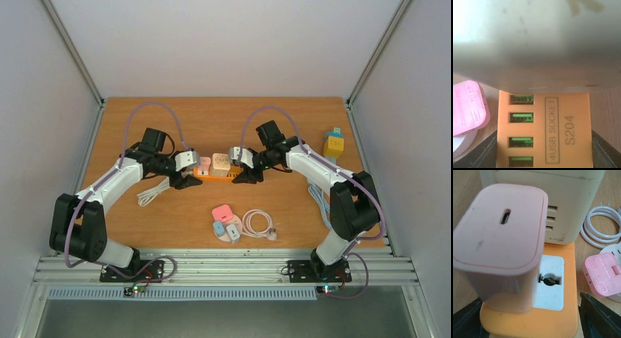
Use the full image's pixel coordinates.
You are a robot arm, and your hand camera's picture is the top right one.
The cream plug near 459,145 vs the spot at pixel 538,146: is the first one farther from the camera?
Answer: yep
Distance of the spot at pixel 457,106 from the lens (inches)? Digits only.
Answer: 7.5
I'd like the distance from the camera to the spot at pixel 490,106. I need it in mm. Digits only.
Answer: 234
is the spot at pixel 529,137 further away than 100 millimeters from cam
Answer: nope
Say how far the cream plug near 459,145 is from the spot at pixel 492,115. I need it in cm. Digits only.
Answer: 5.7
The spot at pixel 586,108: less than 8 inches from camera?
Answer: yep
